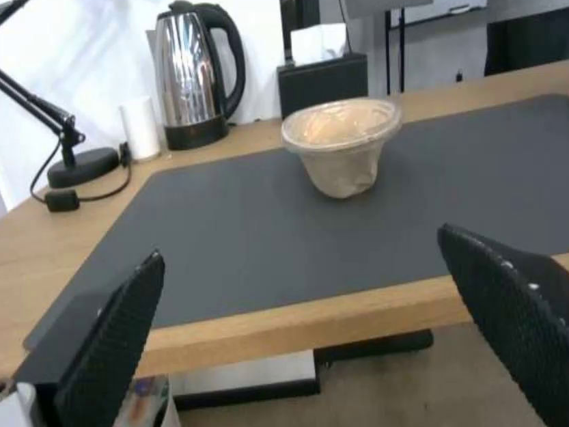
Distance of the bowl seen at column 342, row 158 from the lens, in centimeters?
About 36.6 cm from the camera.

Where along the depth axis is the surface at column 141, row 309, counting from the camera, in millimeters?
Maybe 100 mm.

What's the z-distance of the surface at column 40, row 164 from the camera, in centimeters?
The surface at column 40, row 164 sits about 90.2 cm away.

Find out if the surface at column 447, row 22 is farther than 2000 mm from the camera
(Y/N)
Y.

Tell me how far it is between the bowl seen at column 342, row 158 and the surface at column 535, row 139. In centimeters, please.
Close to 30.2 cm.

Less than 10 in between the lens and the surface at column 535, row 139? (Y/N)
N.

